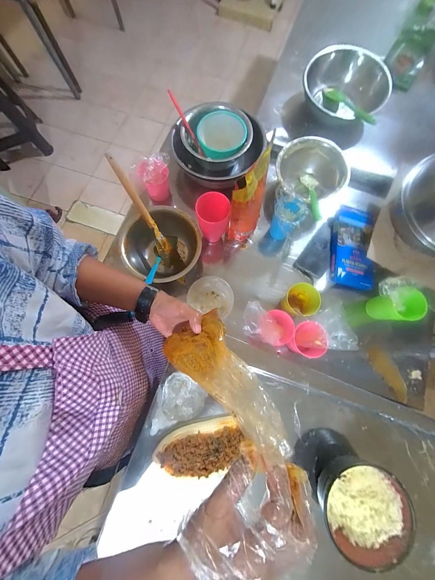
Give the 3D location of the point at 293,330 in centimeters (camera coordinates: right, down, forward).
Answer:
(17.0, 9.1, 47.7)

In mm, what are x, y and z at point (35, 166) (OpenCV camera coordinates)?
(-1173, -796, 1376)

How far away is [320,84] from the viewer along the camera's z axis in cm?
66.3

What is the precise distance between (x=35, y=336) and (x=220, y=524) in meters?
0.24

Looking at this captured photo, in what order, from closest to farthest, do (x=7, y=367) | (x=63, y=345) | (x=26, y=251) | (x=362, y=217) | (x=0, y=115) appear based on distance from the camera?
(x=7, y=367) < (x=63, y=345) < (x=26, y=251) < (x=362, y=217) < (x=0, y=115)

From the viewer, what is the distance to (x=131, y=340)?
1.417 feet

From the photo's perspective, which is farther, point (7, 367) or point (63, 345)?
point (63, 345)

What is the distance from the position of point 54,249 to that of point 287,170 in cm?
65.9

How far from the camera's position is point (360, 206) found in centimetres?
65.8

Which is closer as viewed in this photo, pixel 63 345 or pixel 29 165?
pixel 63 345

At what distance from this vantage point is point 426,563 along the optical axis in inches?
14.98

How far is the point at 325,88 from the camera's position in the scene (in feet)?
2.19

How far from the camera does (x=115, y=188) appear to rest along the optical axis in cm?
136.2

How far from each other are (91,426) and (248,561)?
196 millimetres

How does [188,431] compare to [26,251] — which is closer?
[26,251]

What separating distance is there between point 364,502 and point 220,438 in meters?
0.28

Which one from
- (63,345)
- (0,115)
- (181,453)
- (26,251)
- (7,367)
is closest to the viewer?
(7,367)

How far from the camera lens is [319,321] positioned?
0.48 metres

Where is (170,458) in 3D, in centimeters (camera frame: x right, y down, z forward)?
(-8.8, 31.6, 40.3)

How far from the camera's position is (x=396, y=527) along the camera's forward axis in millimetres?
352

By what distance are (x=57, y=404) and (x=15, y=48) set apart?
2.21 m

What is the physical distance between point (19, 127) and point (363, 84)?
1.80 m

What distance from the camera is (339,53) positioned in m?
0.61
